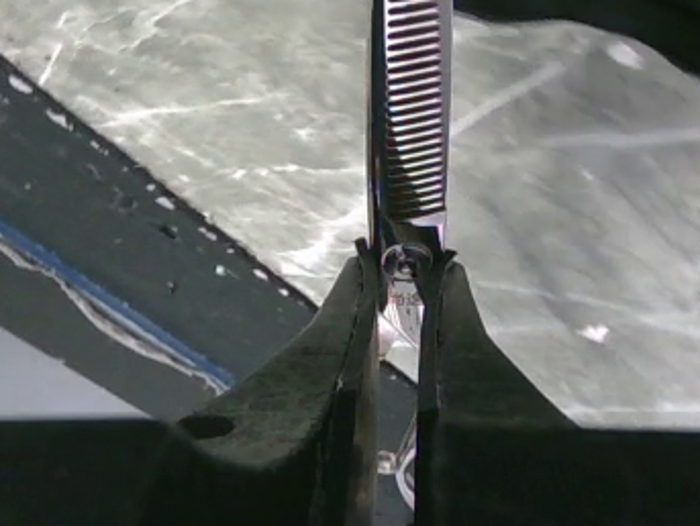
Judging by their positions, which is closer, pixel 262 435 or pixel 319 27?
pixel 262 435

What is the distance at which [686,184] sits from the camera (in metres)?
0.196

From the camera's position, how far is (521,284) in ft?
0.790

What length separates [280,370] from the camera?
95mm

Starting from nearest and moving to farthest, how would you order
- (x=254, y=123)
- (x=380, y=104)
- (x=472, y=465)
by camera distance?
(x=472, y=465) < (x=380, y=104) < (x=254, y=123)

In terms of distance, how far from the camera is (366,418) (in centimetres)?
8.5

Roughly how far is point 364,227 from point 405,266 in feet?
0.325

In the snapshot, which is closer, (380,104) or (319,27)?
(380,104)

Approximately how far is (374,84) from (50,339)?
23.9 centimetres

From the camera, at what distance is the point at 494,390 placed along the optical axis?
0.087m

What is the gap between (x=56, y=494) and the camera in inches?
1.36

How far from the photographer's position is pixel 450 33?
0.368 ft

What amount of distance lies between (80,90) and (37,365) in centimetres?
15.9

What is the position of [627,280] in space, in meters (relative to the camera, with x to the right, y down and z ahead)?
(0.081, 0.005, 0.228)

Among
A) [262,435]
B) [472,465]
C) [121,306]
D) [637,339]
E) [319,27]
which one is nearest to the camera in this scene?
[472,465]

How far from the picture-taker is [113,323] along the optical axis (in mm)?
299

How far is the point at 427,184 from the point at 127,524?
9.9 cm

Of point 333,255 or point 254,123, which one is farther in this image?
point 333,255

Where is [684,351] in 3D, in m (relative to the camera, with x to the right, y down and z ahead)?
(0.106, 0.028, 0.249)

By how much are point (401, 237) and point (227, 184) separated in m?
0.112

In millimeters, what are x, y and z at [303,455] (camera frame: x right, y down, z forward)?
(-3, 15, 66)

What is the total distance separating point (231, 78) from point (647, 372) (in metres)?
0.164

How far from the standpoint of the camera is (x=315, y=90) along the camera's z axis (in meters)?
0.200
